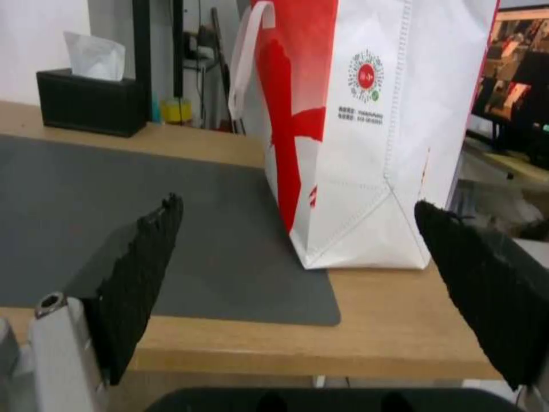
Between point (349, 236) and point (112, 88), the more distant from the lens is point (112, 88).
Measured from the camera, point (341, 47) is 12.2 inches away.
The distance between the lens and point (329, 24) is 12.0 inches.
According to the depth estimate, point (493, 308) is 3.3 inches from the camera.
